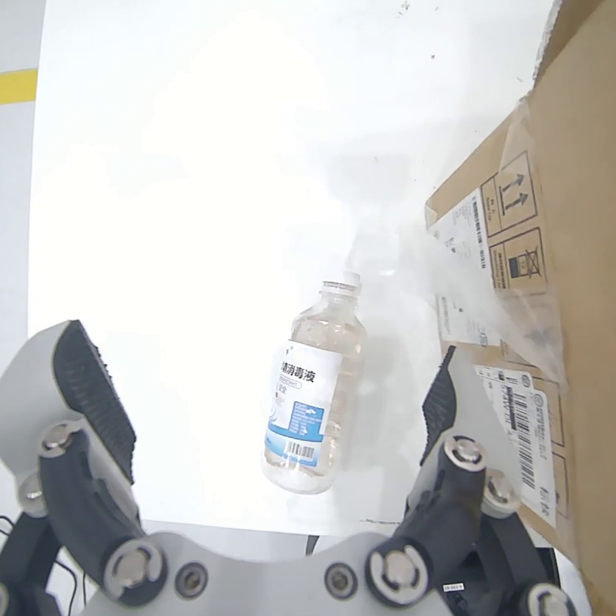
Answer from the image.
Q: The bottle — how wide is it in reality? A rough figure will do.
A: Around 63 mm
Q: Roughly how long would you say the bottle is? A rough figure will do.
A: Around 175 mm
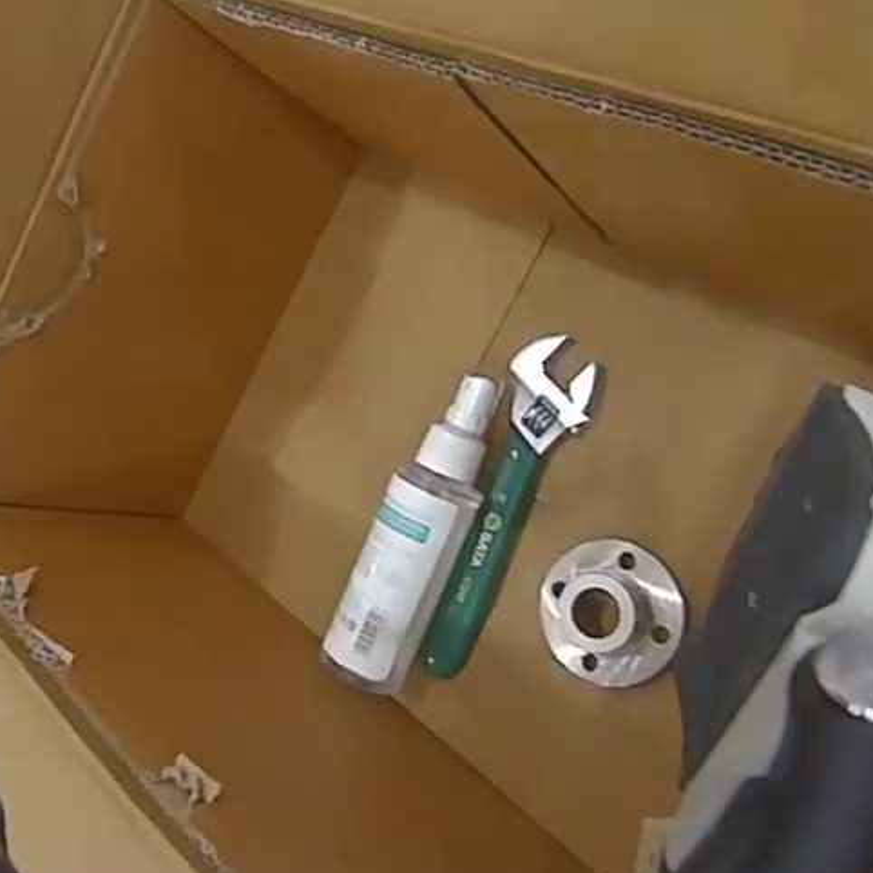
Q: The spray bottle — how wide is it in reality? A rough figure will do.
A: Around 37 mm
Q: Roughly how long would you say the spray bottle is? A rough figure will do.
A: Around 139 mm
